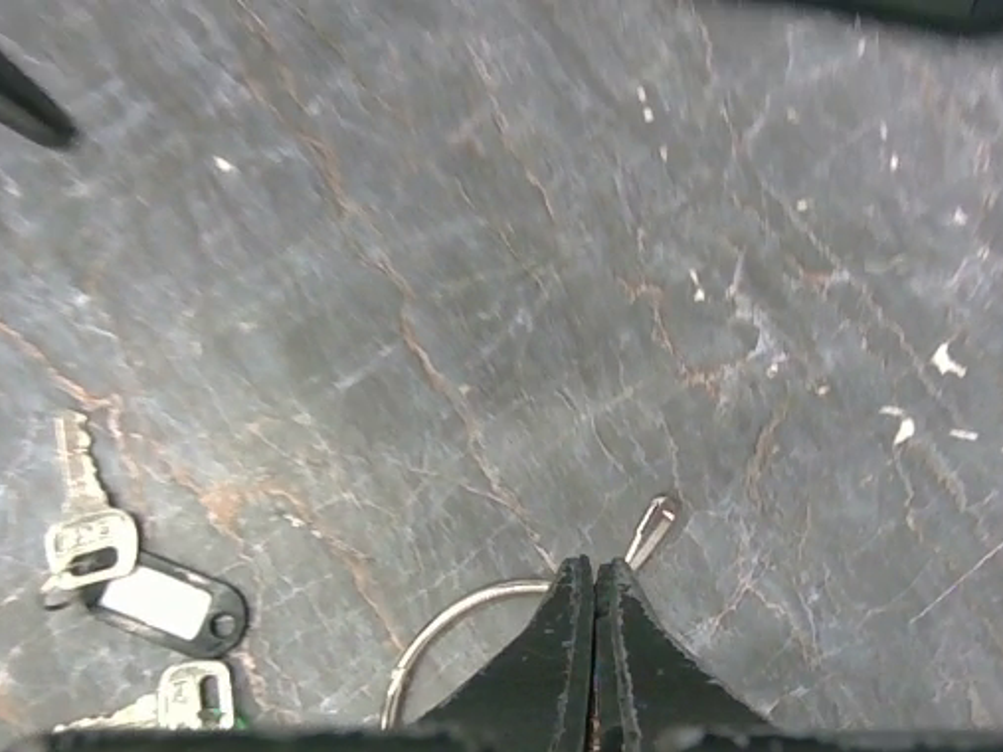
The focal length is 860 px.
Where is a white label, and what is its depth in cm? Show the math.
Location: (145, 594)
Edge pixels: (110, 580), (205, 620)
Size in pixels = √((205 - 110)² + (620 - 580)²) = 103 px
True size ≈ 3.0 cm
Distance = focal length × true size / size in pixels = 860 × 3.0 / 103 = 25.0 cm
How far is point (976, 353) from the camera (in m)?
0.254
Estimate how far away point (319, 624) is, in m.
0.240
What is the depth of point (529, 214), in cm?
25.9
